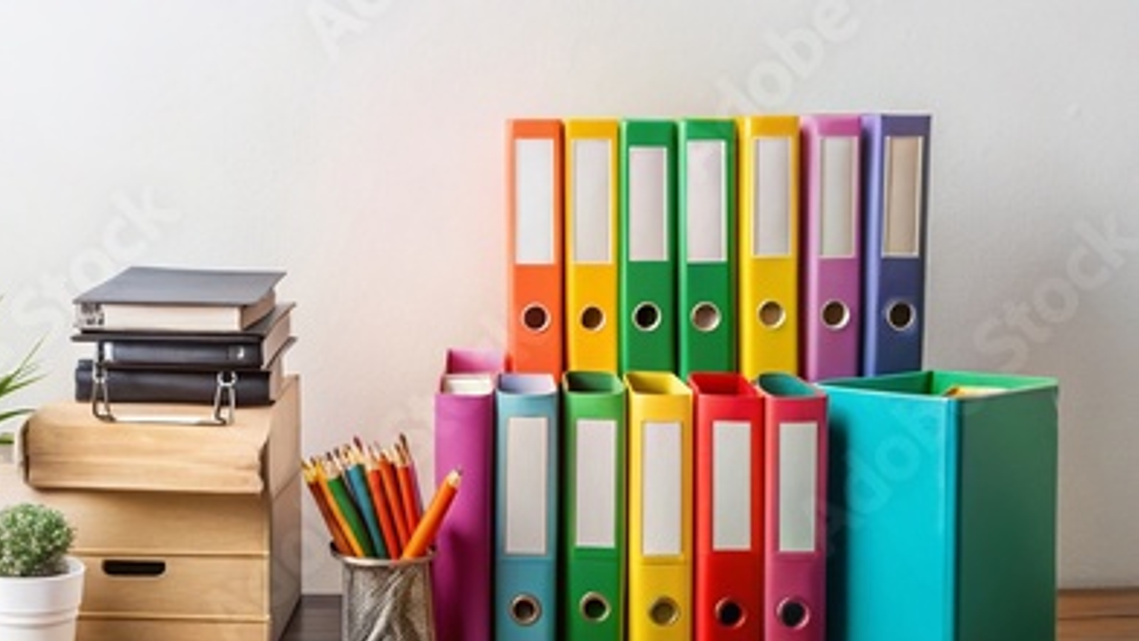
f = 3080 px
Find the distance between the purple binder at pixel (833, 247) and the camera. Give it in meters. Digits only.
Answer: 3.05
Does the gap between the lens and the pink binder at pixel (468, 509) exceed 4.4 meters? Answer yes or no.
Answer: No.
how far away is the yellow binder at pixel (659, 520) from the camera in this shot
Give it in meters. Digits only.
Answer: 2.96
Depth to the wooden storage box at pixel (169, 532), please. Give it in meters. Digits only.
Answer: 2.97
